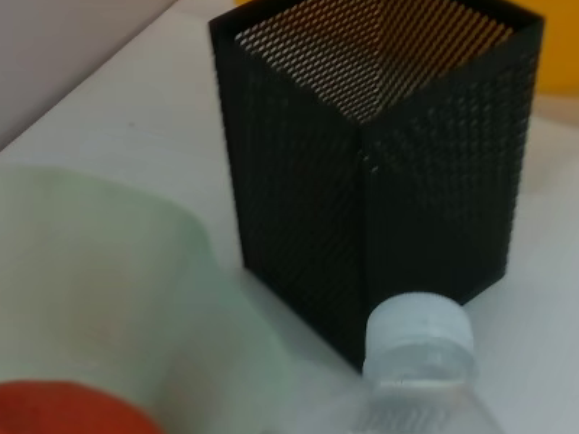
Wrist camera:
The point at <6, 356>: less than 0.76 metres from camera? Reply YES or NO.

YES

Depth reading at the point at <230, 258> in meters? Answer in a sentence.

Relative to the camera, the point at <230, 258> sits at a depth of 0.349 metres.

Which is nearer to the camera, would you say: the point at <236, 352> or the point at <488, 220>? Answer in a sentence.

Looking at the point at <236, 352> and the point at <488, 220>, the camera sits closer to the point at <236, 352>.

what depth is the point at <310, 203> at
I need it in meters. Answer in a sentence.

The range from the camera to the point at <310, 203> is 0.271 metres.

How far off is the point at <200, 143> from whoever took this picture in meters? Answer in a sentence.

The distance between the camera and the point at <200, 143> comes out to 0.402 metres.

